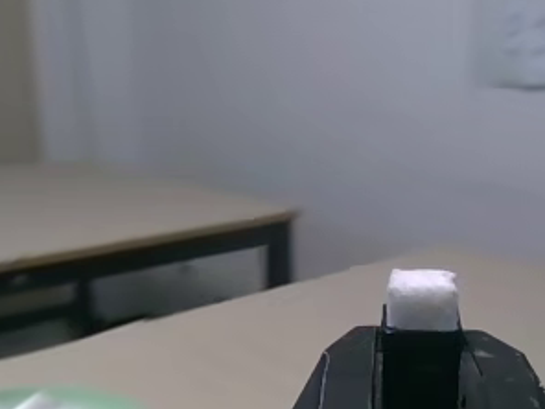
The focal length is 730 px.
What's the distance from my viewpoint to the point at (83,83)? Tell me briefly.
Close to 3.13 m.
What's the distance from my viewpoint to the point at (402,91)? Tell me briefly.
Close to 1.85 m.
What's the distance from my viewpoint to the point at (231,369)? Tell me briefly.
Close to 0.76 m.
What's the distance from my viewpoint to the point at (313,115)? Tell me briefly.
Close to 2.14 m.
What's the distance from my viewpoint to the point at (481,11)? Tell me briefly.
Close to 1.62 m.
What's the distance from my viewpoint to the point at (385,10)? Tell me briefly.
Close to 1.85 m.
